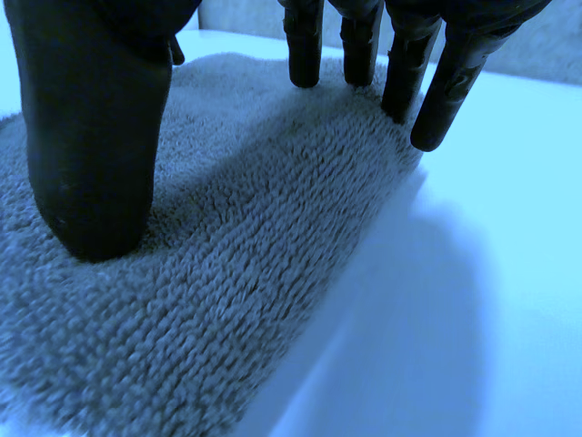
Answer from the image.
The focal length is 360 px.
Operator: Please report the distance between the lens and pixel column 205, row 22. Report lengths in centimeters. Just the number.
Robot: 88.0
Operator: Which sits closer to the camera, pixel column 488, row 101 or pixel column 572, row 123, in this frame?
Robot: pixel column 572, row 123
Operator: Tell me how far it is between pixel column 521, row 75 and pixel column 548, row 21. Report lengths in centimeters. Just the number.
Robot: 7.3
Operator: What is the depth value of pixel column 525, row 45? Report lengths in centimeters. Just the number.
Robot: 52.6
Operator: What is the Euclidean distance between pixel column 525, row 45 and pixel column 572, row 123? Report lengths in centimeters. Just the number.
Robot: 20.6
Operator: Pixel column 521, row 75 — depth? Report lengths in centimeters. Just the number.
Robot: 54.3
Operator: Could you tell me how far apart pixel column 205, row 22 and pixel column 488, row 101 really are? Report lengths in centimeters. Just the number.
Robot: 71.1
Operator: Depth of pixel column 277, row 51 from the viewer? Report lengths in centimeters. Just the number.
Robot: 67.7
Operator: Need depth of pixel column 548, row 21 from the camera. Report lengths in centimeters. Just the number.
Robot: 50.0
